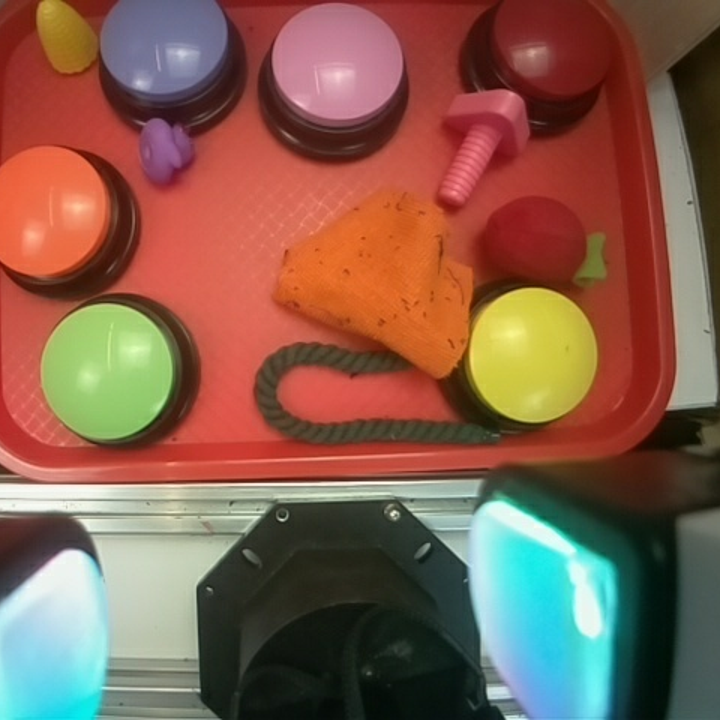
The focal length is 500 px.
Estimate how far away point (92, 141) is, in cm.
29.6
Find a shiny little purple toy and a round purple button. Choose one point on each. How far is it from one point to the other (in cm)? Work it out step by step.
Shiny little purple toy: pixel (164, 149), depth ≈ 27.3 cm
Round purple button: pixel (167, 50), depth ≈ 25.8 cm
Gap across the image ≈ 4.9 cm
Depth gap = 27.3 - 25.8 = 1.5 cm
Straight-line distance = sqrt(gap across the image^2 + depth gap^2) = sqrt(4.9^2 + 1.5^2) = 5.1 cm
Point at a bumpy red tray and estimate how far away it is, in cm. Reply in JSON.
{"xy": [243, 437], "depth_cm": 28.9}
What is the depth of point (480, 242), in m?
0.289
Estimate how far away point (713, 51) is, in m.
0.283
